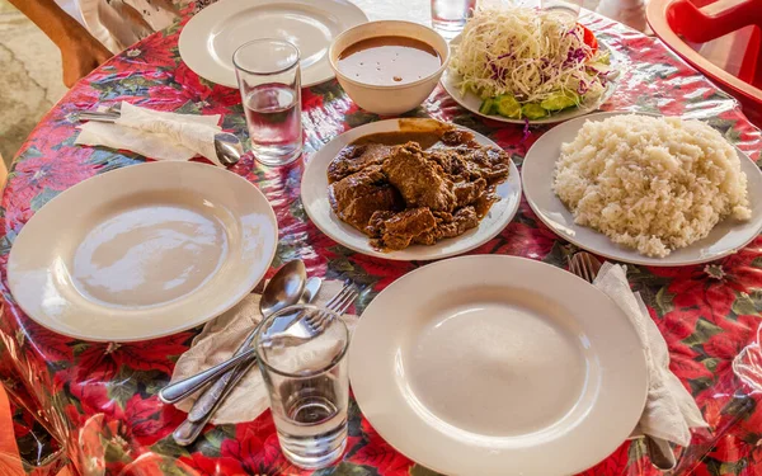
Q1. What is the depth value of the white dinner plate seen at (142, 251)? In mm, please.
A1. 999

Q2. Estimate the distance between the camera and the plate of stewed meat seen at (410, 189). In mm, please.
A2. 1025

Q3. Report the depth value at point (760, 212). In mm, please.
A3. 1028

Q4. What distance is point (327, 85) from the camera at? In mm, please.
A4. 1277

